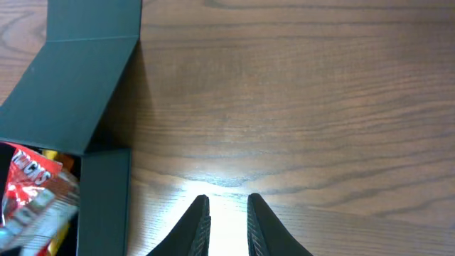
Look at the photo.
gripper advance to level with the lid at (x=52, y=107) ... 22 cm
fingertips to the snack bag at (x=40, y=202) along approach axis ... 14 cm
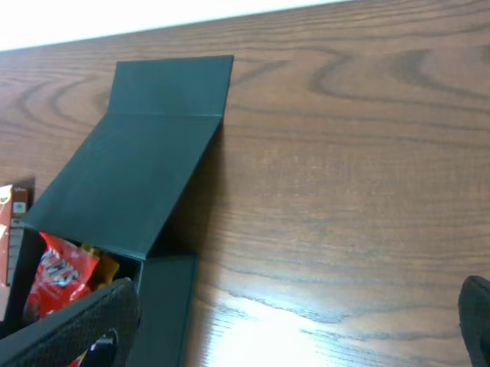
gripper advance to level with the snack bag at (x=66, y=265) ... 22 cm
